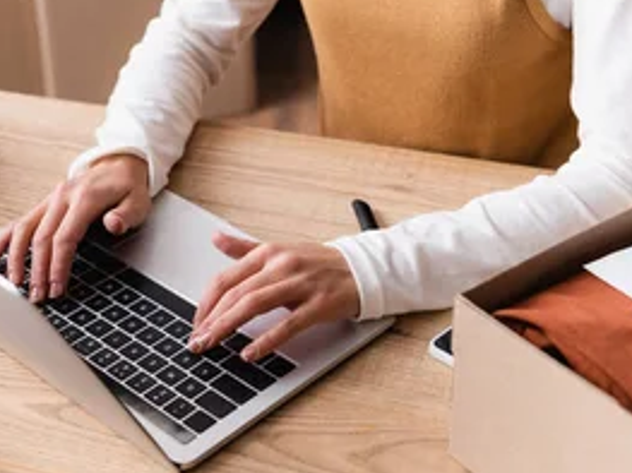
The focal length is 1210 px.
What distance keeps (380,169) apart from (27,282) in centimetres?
32

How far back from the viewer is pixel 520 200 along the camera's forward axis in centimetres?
95

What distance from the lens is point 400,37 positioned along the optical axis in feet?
3.97

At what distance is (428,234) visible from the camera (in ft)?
2.95

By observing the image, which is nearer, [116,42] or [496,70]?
[496,70]

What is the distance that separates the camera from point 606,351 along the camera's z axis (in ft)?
2.13

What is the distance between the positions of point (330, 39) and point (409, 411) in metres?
0.58

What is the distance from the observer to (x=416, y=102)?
1250 mm

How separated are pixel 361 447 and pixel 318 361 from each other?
3.3 inches

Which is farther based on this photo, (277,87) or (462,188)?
(277,87)

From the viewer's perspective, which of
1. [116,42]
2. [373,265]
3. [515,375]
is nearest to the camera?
[515,375]

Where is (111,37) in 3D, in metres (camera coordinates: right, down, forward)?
(-0.42, -0.41, 2.46)

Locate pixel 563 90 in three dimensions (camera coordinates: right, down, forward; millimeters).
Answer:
(254, -150, 1235)

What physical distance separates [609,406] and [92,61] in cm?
201

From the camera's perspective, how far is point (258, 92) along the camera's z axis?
2.69 meters

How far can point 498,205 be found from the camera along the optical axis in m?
0.94

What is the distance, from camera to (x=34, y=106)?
1.15 metres

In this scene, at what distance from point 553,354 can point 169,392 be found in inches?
10.4

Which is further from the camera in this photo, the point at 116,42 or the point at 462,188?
the point at 116,42

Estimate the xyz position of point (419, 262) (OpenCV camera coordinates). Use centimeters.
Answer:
(7, 2, 87)

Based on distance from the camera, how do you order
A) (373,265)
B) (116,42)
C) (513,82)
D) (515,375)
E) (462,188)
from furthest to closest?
1. (116,42)
2. (513,82)
3. (462,188)
4. (373,265)
5. (515,375)

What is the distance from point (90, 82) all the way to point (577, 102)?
5.26 ft

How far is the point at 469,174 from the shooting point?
3.39ft
